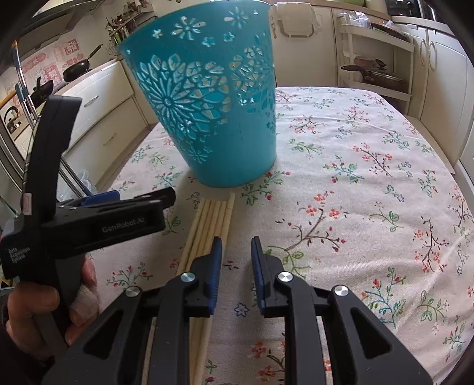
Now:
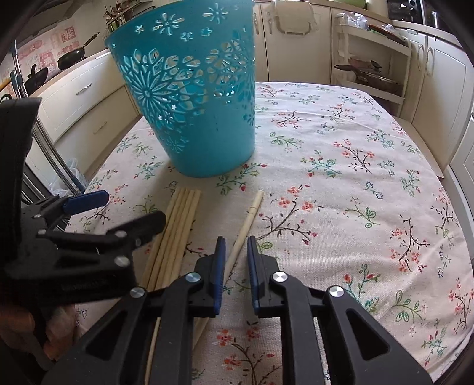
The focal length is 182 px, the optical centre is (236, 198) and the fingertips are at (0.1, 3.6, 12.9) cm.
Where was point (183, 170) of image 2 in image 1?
[204, 180]
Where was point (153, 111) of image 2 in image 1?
[174, 120]
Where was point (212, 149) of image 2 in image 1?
[236, 159]
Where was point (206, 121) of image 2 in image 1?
[230, 130]
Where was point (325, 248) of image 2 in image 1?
[354, 254]
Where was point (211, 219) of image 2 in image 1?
[239, 231]
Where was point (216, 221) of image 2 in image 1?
[244, 233]
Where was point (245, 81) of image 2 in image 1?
[267, 88]
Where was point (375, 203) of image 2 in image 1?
[397, 206]
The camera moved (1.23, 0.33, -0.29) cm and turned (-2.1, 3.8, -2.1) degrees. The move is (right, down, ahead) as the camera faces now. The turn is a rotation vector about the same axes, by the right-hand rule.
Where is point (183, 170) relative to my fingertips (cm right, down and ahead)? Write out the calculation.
Same point in image 1: (204, 180)
Lens distortion: too large to triangulate
Depth by eye ≈ 18.0 cm
Right of the camera ≈ -5.5 cm
Down from the camera ≈ -2.9 cm
From the fingertips = (right, down, depth) - fingertips = (-5.5, -2.9, 18.0) - (0.1, 3.6, 12.9) = (-5.6, -6.5, 5.1) cm
If I closed now, would that point be between the fingertips? no
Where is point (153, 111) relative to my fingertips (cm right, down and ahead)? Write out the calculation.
Same point in image 1: (174, 120)
Lens distortion: too large to triangulate
Depth by eye ≈ 11.9 cm
Right of the camera ≈ -6.4 cm
Down from the camera ≈ -6.7 cm
From the fingertips = (right, down, depth) - fingertips = (-6.4, -6.7, 11.9) - (0.1, 3.6, 12.9) = (-6.5, -10.3, -1.0) cm
If I closed now, would that point be between the fingertips? no
